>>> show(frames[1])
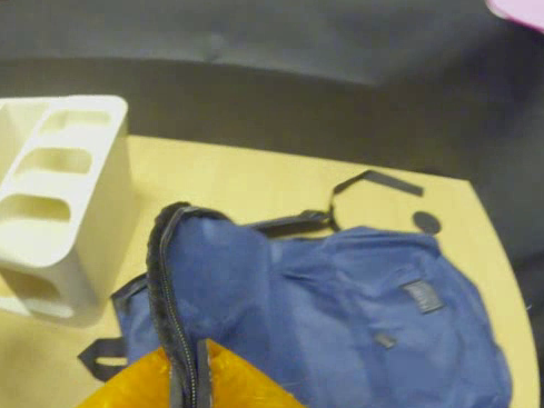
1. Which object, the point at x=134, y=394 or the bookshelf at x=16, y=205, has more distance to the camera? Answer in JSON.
{"estimate": "bookshelf at x=16, y=205"}
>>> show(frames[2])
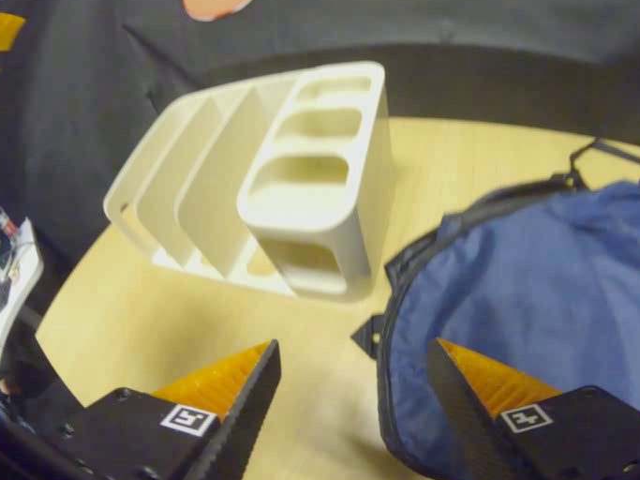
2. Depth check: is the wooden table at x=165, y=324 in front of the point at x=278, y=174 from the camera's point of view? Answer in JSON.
{"estimate": false}
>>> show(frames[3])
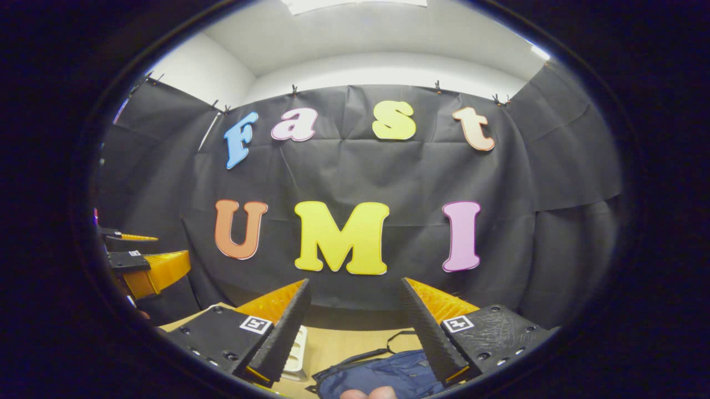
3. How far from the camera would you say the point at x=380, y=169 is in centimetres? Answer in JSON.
{"estimate_cm": 67.7}
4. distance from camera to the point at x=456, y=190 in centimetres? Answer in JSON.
{"estimate_cm": 62.8}
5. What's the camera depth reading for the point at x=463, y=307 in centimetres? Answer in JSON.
{"estimate_cm": 8.3}
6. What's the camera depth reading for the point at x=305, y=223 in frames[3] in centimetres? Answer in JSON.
{"estimate_cm": 68.3}
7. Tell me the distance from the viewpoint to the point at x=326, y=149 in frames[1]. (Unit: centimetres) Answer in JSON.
{"estimate_cm": 69.4}
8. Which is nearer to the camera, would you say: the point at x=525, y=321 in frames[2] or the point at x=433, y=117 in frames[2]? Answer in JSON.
{"estimate": "point at x=525, y=321 in frames[2]"}
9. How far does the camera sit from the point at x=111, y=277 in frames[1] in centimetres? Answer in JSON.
{"estimate_cm": 42.1}
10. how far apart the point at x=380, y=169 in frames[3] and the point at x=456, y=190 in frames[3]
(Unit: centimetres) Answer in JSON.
{"estimate_cm": 31.9}
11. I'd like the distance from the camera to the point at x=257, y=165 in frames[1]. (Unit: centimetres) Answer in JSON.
{"estimate_cm": 68.5}
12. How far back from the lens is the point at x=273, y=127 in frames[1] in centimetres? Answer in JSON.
{"estimate_cm": 67.2}
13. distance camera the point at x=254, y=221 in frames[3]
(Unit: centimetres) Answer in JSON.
{"estimate_cm": 70.6}
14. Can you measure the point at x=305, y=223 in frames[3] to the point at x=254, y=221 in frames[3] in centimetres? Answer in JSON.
{"estimate_cm": 23.8}
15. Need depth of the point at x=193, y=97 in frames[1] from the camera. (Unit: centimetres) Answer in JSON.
{"estimate_cm": 64.3}
